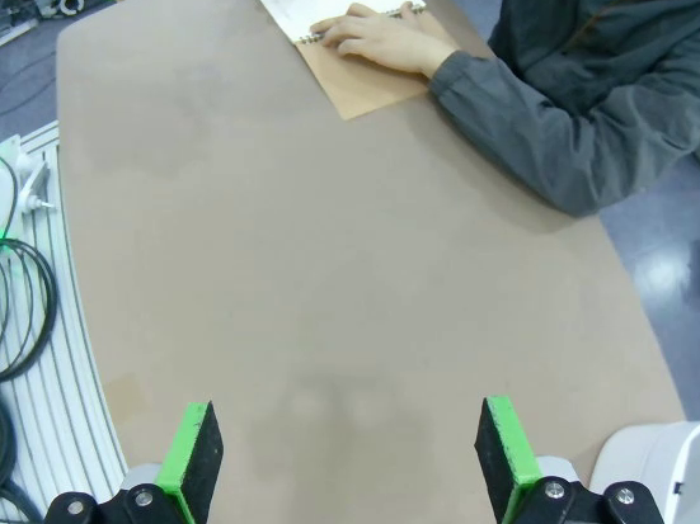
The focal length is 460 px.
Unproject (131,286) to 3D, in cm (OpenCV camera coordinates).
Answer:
(-23.2, 2.4, 45.3)

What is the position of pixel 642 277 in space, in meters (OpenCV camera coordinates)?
(1.065, 0.046, 1.449)

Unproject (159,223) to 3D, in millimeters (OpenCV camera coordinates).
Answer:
(-209, -43, 477)

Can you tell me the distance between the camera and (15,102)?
1.559 m

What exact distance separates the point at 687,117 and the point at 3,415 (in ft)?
3.106

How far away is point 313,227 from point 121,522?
0.414 m

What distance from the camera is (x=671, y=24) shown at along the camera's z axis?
0.387 metres

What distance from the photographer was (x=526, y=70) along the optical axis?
2.063ft

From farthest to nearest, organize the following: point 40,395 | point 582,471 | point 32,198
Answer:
point 32,198 > point 40,395 > point 582,471

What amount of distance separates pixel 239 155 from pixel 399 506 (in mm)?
411

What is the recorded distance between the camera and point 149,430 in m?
0.407

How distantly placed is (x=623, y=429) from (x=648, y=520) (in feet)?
1.443

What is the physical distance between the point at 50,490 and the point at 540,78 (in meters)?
0.921

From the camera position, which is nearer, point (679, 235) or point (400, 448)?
point (400, 448)

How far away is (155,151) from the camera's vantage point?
506mm

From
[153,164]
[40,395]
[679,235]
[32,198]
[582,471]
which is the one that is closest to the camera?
[582,471]

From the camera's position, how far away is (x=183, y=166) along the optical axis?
1.642ft

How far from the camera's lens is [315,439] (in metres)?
0.414

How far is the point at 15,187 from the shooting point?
61.8 centimetres

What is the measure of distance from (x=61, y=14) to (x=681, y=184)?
296.8cm

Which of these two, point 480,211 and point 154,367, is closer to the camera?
point 154,367

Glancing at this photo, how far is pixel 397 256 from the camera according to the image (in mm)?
477

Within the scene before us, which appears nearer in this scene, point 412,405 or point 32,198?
point 412,405
